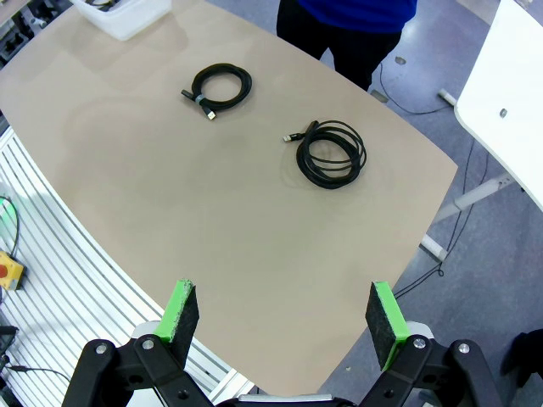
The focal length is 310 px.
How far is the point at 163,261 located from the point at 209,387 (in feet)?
1.006

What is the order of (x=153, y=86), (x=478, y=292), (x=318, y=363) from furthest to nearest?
1. (x=478, y=292)
2. (x=153, y=86)
3. (x=318, y=363)

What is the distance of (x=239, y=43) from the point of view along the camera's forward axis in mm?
652

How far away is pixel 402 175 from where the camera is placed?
582 millimetres

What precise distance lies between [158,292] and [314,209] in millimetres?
311

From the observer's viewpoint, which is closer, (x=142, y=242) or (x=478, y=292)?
(x=142, y=242)

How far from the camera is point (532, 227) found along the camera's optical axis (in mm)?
1520

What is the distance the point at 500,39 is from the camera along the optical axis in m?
0.787

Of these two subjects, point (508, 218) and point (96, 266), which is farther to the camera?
point (508, 218)

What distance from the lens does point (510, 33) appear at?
81.1cm

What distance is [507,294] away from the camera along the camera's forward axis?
139.9cm

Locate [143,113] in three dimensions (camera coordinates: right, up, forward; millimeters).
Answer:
(-269, 200, 587)

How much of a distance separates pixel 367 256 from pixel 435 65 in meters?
1.948

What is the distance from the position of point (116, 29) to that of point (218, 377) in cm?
83.5

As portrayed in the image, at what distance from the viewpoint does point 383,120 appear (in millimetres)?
614

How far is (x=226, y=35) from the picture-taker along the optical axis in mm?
660

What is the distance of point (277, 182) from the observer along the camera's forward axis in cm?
55.9

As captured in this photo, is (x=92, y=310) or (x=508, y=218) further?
(x=508, y=218)

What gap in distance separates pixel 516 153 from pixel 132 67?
1.005m

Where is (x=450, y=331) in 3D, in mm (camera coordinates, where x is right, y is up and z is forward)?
(920, -639, 1336)

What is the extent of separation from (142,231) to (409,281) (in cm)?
130.3

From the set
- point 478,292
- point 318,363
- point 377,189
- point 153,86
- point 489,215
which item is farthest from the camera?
point 489,215

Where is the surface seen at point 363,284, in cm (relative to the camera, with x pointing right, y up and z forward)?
(15.8, -13.2, 51.6)
